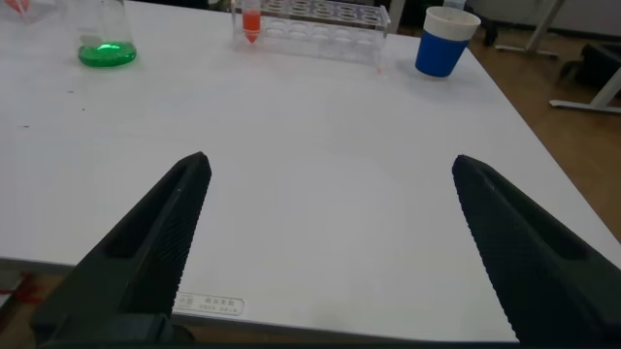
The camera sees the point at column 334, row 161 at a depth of 34.0 cm.
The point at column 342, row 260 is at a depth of 25.5 cm.
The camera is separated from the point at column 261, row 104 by 40.5 cm.
